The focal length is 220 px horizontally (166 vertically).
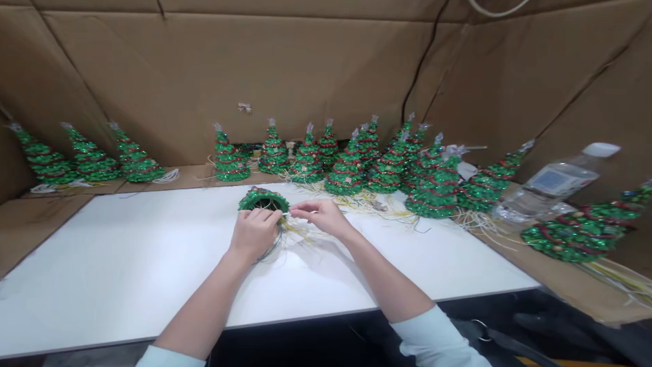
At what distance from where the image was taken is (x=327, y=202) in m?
0.354

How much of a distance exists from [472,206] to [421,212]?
12.0 cm

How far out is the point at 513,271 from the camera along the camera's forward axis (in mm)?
394

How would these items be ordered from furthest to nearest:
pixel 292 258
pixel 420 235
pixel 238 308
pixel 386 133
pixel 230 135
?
pixel 386 133 > pixel 230 135 > pixel 420 235 > pixel 292 258 > pixel 238 308

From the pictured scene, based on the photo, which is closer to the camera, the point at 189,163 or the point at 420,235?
the point at 420,235

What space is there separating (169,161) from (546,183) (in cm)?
93.3

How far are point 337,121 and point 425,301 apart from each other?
0.663 metres

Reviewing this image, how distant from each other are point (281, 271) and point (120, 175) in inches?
24.28

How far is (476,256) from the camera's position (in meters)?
0.420

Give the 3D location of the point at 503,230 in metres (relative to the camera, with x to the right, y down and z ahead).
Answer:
(0.358, 0.131, 0.495)

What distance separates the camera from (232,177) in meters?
0.590

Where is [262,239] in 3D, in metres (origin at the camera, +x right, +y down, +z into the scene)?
(-0.100, 0.116, 0.316)

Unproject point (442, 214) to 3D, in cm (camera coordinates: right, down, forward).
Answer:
(25.0, 9.2, 51.3)

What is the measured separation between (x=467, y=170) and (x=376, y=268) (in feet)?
2.046

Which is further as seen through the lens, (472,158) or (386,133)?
(386,133)

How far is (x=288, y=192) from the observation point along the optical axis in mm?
575

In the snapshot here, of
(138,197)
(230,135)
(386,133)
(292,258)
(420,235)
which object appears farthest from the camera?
(386,133)

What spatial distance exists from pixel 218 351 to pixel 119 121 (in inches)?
30.19

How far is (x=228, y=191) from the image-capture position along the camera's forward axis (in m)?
0.571

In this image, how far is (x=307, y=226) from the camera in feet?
1.462

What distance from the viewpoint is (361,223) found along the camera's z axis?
0.470m

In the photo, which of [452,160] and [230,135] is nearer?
[452,160]

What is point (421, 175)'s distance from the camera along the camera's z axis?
1.898 ft
